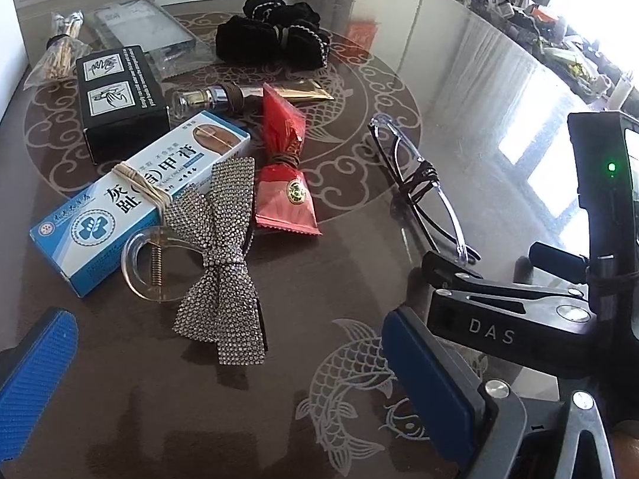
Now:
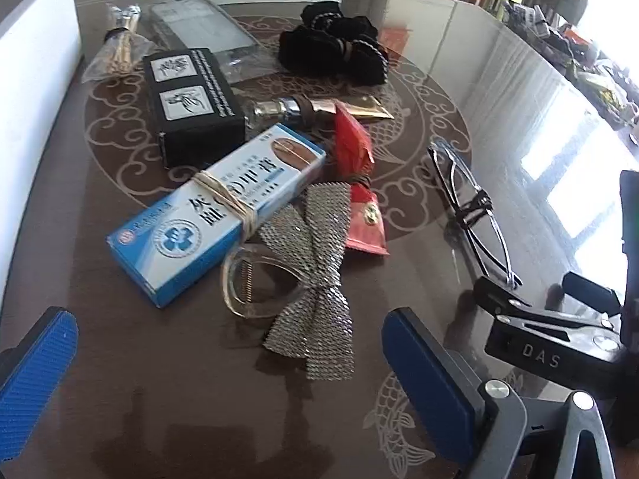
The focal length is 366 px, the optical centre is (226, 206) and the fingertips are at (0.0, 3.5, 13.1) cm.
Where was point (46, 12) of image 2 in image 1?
out of view
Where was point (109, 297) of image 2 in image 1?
[37, 289]
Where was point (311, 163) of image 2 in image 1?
[233, 146]
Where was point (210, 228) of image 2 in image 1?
[124, 216]
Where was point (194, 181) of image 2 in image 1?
[113, 172]
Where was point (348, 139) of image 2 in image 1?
[275, 120]
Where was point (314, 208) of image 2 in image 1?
[216, 186]
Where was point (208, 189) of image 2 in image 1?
[126, 178]
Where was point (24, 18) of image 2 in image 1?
out of view
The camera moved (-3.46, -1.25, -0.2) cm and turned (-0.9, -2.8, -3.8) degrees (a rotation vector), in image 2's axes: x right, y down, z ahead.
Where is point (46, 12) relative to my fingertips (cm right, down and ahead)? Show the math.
Match in image 1: out of view, so can't triangulate
Depth ≈ 22.9 cm
Right of the camera ≈ -14.0 cm
Down from the camera ≈ -15.1 cm
Offset = (right, down, depth) - fingertips = (-14.0, -15.1, 22.9) - (0.0, 3.5, 13.1) = (-14.0, -18.6, 9.8) cm
Is that point where the fingertips would close? no
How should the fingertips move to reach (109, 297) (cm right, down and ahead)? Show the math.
Match in image 1: (37, 289)
Lens distortion: too large to triangulate
Depth ≈ 18.5 cm
Right of the camera ≈ -6.3 cm
Down from the camera ≈ 4.9 cm
Offset = (right, down, depth) - fingertips = (-6.3, 4.9, 18.5) - (0.0, 3.5, 13.1) = (-6.3, 1.4, 5.4) cm
Is that point where the fingertips would close? no
